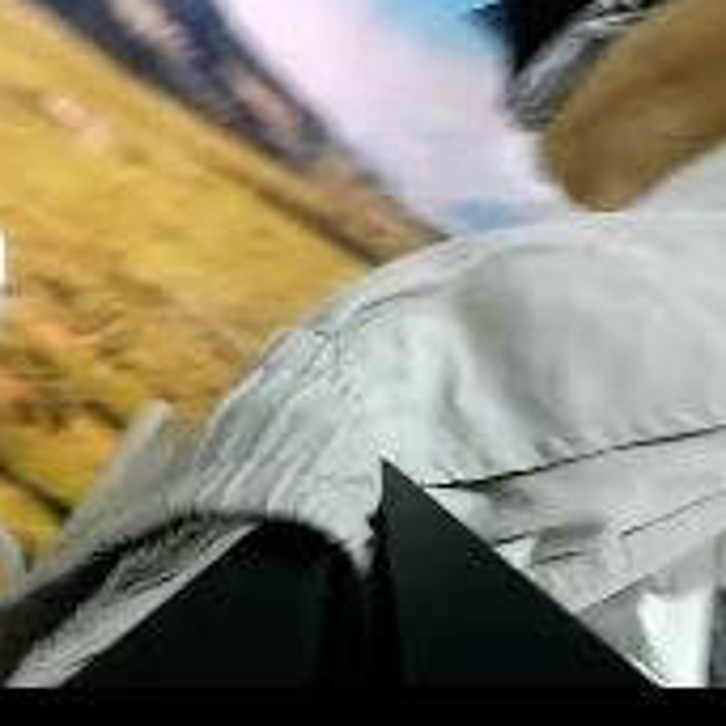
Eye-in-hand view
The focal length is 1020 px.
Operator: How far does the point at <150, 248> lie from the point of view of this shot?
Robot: 23.8 in or so.
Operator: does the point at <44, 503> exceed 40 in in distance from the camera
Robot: No
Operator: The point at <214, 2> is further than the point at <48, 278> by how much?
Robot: 6.4 in more distance.
